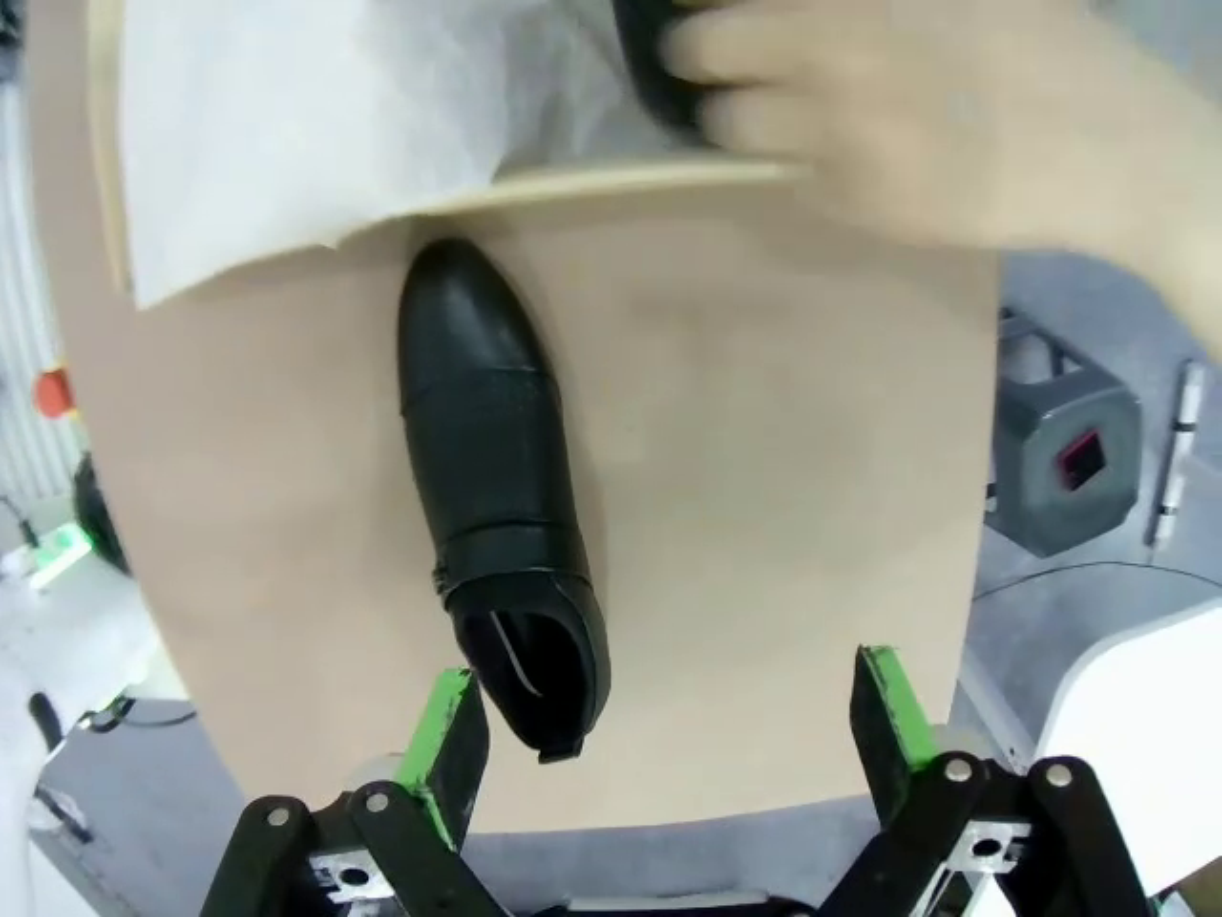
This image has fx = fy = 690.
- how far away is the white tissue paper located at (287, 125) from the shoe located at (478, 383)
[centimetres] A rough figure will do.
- roughly 15cm
